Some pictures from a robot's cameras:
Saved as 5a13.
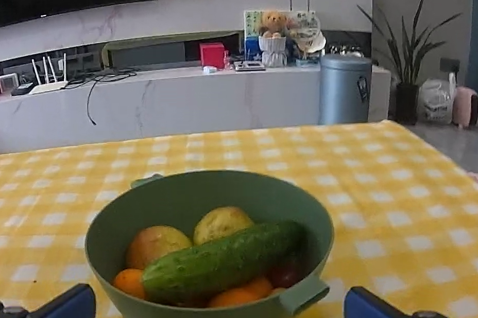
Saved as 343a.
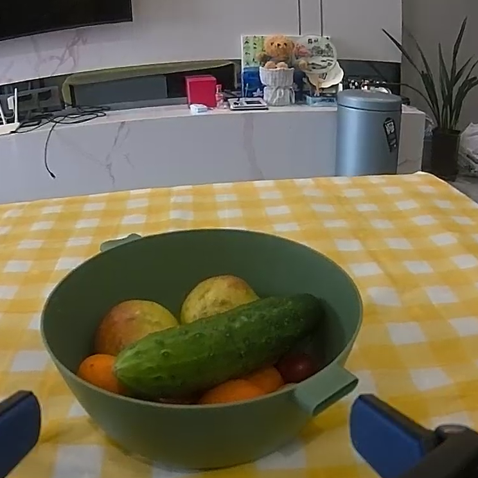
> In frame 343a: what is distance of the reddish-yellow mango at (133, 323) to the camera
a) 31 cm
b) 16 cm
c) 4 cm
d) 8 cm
a)
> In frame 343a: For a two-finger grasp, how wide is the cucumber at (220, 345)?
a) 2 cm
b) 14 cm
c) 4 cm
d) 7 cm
c)
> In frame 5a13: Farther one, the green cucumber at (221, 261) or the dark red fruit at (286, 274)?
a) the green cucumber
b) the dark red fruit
b)
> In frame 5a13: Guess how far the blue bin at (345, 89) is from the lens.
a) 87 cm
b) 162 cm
b)
